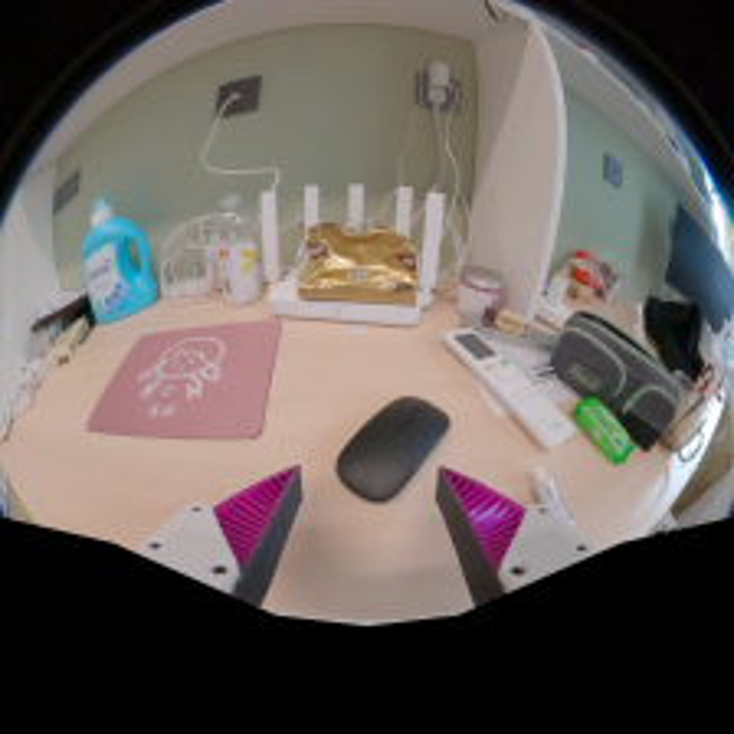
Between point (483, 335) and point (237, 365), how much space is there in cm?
32.1

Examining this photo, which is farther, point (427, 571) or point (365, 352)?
point (365, 352)

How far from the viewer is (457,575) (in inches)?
5.87

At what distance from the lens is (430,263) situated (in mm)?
377

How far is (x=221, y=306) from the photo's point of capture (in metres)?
0.439

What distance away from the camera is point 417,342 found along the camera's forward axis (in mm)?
365

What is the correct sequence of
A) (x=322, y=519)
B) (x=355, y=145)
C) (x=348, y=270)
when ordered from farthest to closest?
(x=355, y=145), (x=348, y=270), (x=322, y=519)

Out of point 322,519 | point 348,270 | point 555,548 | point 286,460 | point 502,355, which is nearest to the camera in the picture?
point 555,548

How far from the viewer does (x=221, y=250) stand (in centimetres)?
37.0

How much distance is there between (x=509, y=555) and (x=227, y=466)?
8.69 inches

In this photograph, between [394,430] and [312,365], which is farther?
[312,365]

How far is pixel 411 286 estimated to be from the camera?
0.349 metres

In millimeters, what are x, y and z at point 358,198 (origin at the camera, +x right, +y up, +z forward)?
(-14, 266, 400)

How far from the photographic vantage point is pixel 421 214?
49.6 centimetres

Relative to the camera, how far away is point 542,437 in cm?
22.5

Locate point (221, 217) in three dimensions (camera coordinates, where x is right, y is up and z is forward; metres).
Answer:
(-0.222, 0.225, 0.351)

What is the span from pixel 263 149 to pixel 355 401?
48.0 centimetres

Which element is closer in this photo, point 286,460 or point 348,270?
point 286,460

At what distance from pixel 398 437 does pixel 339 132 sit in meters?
0.510

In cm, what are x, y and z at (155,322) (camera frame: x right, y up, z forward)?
(-37.9, 7.8, 40.5)

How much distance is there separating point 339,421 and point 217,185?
501mm

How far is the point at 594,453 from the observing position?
0.220 m

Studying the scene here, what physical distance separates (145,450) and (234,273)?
0.293 meters
